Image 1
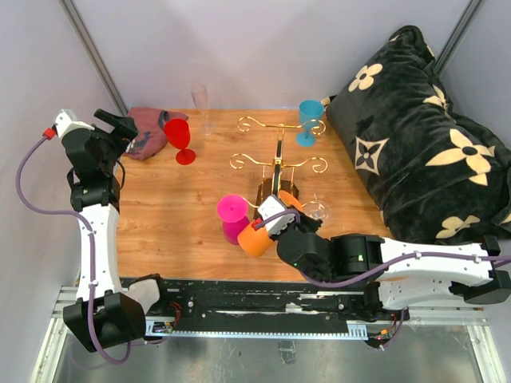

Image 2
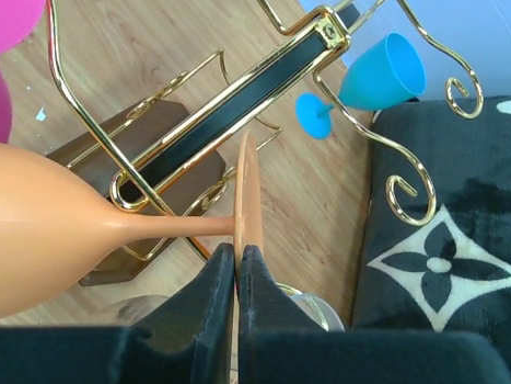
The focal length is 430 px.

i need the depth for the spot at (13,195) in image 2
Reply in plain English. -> The spot at (13,195) in image 2 appears at a camera distance of 5.3 inches.
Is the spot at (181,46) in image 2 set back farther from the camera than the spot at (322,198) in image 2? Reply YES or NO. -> NO.
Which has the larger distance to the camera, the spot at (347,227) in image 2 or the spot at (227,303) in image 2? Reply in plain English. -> Depth comparison of the spot at (347,227) in image 2 and the spot at (227,303) in image 2: the farther is the spot at (347,227) in image 2.
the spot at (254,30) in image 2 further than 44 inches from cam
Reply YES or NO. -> NO.
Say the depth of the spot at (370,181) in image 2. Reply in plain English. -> The spot at (370,181) in image 2 sits 27.7 inches from the camera.
